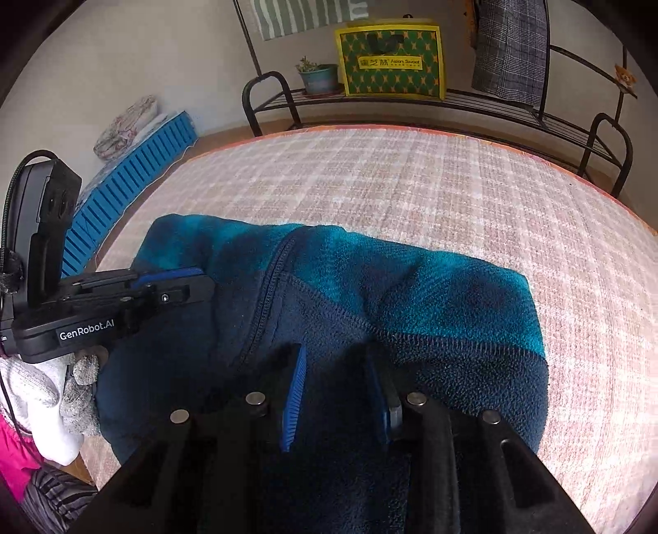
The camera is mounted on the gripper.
Operator: which is deeper the point at <174, 139> or the black metal rack located at <452, 102>
Reply in plain English.
Robot: The point at <174, 139> is the more distant one.
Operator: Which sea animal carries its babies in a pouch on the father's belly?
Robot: The seahorse
Operator: Looking at this photo, what's the depth of the point at <248, 217>? Report lengths in inches. No need to be exact. Reply in plain English.
Robot: The depth is 11 inches.
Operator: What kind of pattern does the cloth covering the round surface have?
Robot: A plaid or checked pattern
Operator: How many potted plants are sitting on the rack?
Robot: Just one
Operator: How much depth separates the point at <261, 423> from the point at <140, 196>? Report lengths in inches. No need to be exact. Reply in plain English.
Robot: It's 47 inches deeper.
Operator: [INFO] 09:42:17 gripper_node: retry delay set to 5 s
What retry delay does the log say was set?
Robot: The retry delay was set to 5 s.
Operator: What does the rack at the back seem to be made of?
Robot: It seems to be made of black metal.
